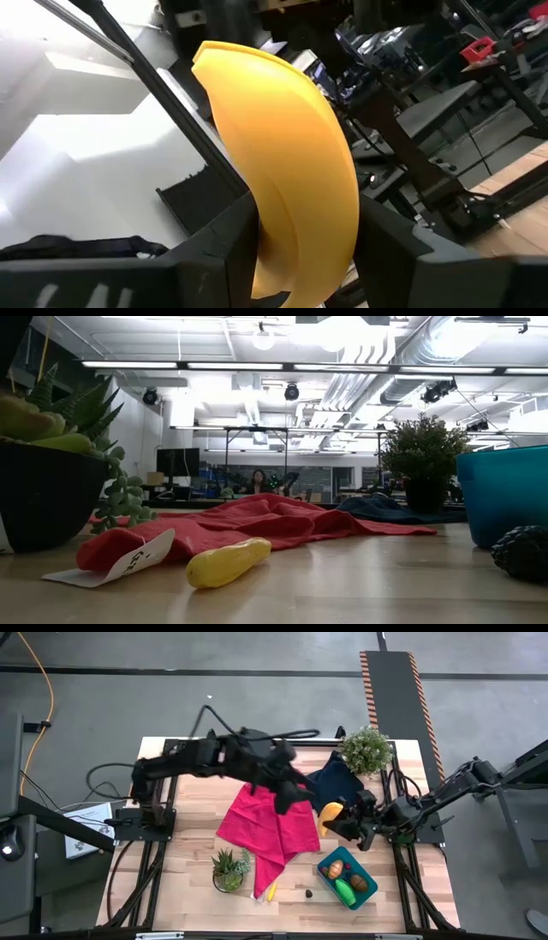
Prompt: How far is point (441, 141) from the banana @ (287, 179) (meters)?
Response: 3.873 m

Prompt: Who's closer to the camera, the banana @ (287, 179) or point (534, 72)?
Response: the banana @ (287, 179)

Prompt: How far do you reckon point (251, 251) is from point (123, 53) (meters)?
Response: 0.745 m

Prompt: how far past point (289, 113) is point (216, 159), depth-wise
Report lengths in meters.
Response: 0.606 m

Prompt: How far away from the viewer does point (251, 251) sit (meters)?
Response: 0.085 m

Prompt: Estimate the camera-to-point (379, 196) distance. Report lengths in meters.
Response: 1.033 m

